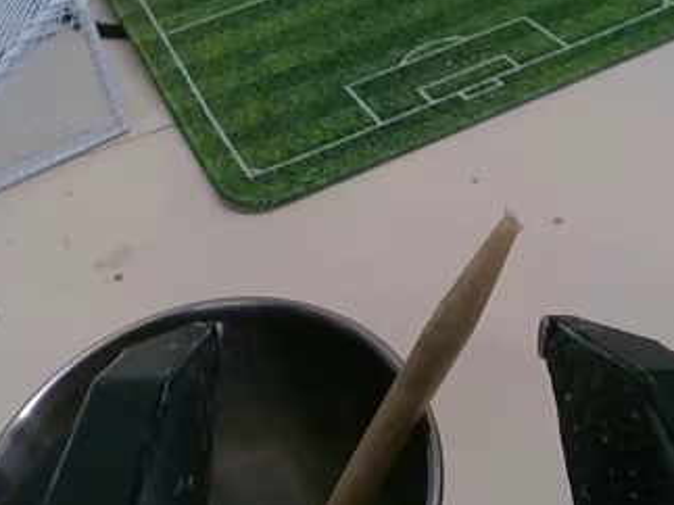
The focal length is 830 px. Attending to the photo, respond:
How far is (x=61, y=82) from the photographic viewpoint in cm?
31.7

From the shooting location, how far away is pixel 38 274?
0.955ft

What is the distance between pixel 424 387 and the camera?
112 mm

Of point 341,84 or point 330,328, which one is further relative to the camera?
point 341,84

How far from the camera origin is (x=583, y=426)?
95 mm

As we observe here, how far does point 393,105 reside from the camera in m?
0.319

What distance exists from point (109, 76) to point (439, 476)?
0.260 metres

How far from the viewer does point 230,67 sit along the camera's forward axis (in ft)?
1.159

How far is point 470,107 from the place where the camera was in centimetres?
31.1

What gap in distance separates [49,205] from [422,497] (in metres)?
0.238

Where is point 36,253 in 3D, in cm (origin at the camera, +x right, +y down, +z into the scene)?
(-10.9, 0.1, 30.0)

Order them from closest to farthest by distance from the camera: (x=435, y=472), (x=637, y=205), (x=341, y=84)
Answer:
(x=435, y=472), (x=637, y=205), (x=341, y=84)

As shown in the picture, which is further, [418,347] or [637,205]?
[637,205]

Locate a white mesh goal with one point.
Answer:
(13,46)

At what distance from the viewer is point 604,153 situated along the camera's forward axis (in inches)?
11.16

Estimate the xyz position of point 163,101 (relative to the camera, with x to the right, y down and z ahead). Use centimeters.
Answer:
(-7.4, -6.4, 35.4)

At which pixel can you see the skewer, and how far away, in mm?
(366, 451), 122 mm

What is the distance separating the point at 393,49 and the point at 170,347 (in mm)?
272

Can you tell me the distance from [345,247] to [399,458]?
0.155m
